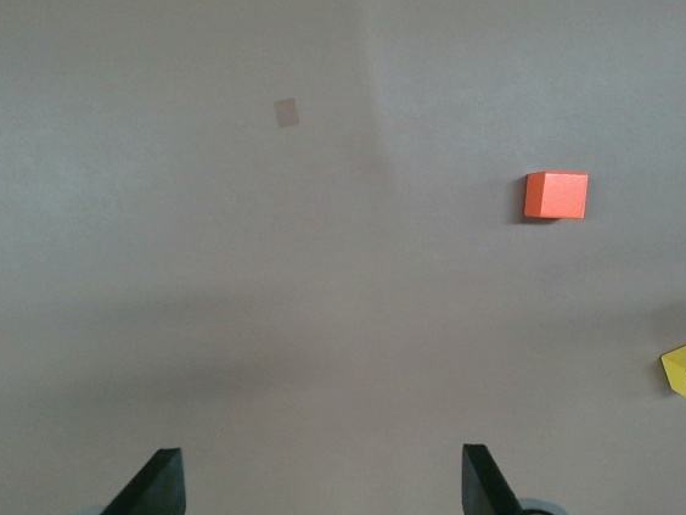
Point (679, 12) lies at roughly 52.1 centimeters from the camera.
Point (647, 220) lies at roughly 55.1 centimeters from the camera.
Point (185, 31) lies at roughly 52.4 centimeters from the camera.
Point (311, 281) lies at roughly 56.0 centimeters from the camera.
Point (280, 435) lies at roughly 58.6 centimeters from the camera.
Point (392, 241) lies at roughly 55.4 centimeters from the camera.
